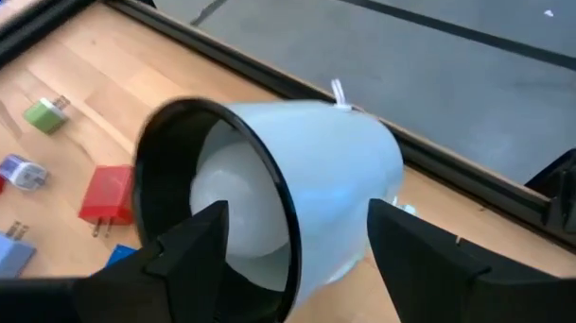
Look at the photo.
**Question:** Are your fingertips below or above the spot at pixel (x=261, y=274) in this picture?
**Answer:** The fingertips appear above the spot at pixel (x=261, y=274) in the picture.

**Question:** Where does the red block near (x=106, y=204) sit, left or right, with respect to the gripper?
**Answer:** The lateral correction needed for the red block near (x=106, y=204) is to the left.

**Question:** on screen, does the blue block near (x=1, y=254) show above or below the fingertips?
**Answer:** The blue block near (x=1, y=254) appears below the fingertips in the photo.

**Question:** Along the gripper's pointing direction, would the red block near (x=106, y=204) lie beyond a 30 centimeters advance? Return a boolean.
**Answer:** False

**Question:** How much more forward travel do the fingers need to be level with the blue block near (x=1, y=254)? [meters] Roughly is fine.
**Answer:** The approach depth from the fingertips to the blue block near (x=1, y=254) is about 0.14 meters.

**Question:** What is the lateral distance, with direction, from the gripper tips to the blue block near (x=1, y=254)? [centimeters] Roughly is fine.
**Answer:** Compared with the fingertips, the blue block near (x=1, y=254) sits off to the side by 27 centimeters to the left.

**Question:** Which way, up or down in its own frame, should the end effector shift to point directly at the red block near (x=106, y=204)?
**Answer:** For pointing at the red block near (x=106, y=204), the required vertical shift in the gripper frame is down.

